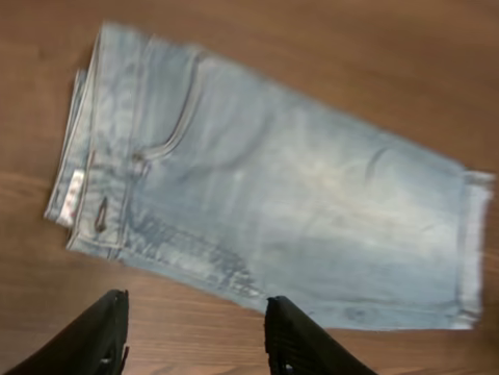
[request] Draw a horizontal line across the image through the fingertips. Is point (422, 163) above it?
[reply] Yes.
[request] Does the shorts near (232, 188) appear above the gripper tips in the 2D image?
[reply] Yes.
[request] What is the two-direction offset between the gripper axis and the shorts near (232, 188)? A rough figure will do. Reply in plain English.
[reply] In the gripper's frame, pointing the fingers straight at the shorts near (232, 188) calls for a shift of 4 cm to the right and 9 cm down.
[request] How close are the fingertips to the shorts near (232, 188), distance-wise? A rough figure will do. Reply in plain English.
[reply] The distance from the fingertips to the shorts is 28 cm.
